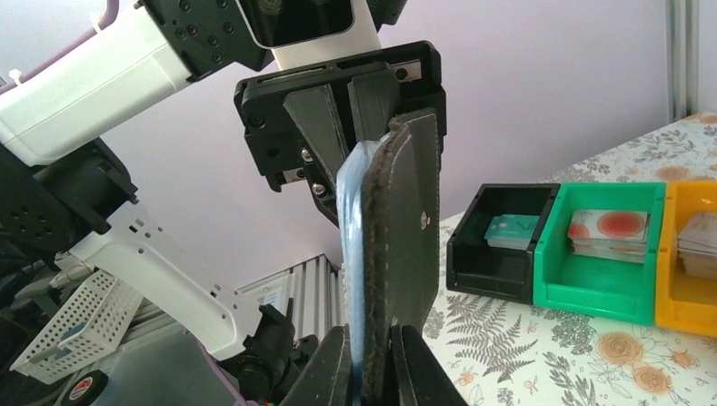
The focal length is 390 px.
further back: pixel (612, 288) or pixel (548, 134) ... pixel (548, 134)
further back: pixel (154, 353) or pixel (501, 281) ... pixel (154, 353)
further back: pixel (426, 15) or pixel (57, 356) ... pixel (57, 356)
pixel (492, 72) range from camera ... 64.6 cm
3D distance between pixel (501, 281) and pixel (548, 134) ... 35.4 cm
